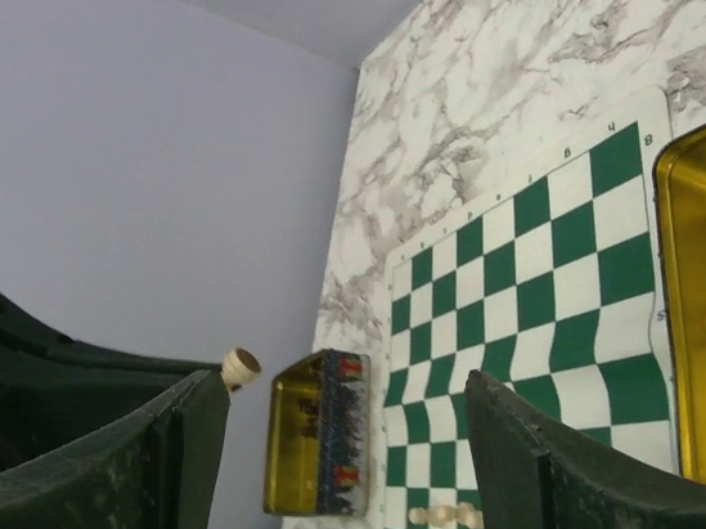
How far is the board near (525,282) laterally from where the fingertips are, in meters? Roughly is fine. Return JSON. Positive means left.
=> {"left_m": -0.12}
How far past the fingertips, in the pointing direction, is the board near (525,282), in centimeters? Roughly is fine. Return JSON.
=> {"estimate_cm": 20}
